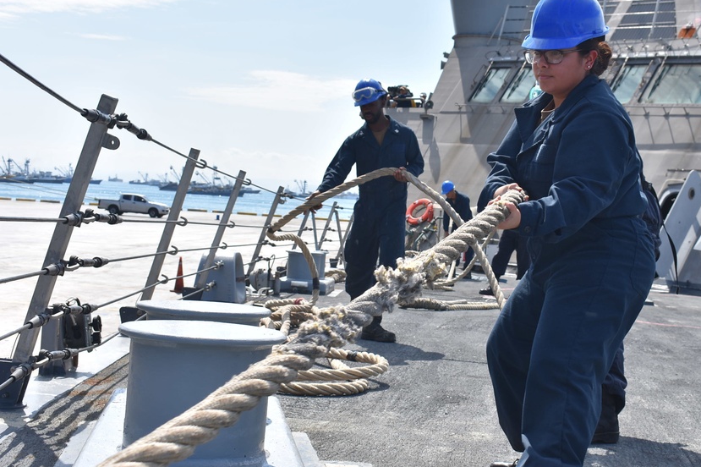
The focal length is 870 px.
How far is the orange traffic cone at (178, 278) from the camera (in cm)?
892.6
